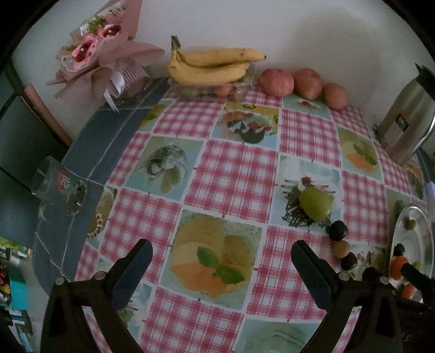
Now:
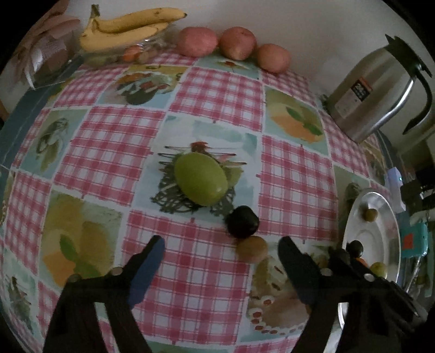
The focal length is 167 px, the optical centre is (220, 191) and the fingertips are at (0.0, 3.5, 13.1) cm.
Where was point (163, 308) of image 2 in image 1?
[287, 293]
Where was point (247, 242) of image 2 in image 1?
[339, 244]
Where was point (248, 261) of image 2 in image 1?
[339, 256]
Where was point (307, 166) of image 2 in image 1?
[369, 191]
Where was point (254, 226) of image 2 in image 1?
[344, 234]
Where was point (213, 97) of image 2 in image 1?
[307, 140]
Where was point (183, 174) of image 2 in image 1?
[308, 201]
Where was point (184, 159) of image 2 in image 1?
[305, 190]
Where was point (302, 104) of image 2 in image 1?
[362, 139]
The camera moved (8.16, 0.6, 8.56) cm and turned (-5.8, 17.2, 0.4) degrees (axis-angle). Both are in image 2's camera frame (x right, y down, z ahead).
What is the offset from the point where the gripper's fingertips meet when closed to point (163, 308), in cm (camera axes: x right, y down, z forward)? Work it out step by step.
In image 1: (287, 293)
Lens distortion: too large to triangulate
Estimated depth ≈ 11.7 cm
Right of the camera ≈ -5.1 cm
Down from the camera ≈ 10.5 cm
Offset = (right, down, depth) - fingertips = (-5.1, 10.5, 11.7) - (0.0, 3.5, 13.1) = (-5.1, 7.0, -1.4) cm
Between the fingers? no
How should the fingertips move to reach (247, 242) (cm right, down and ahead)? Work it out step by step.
In image 1: (339, 244)
Lens distortion: too large to triangulate
Estimated depth ≈ 13.3 cm
Right of the camera ≈ 2.3 cm
Down from the camera ≈ 4.3 cm
Offset = (right, down, depth) - fingertips = (2.3, 4.3, 13.3) - (0.0, 3.5, 13.1) = (2.3, 0.8, 0.2) cm
Between the fingers? maybe
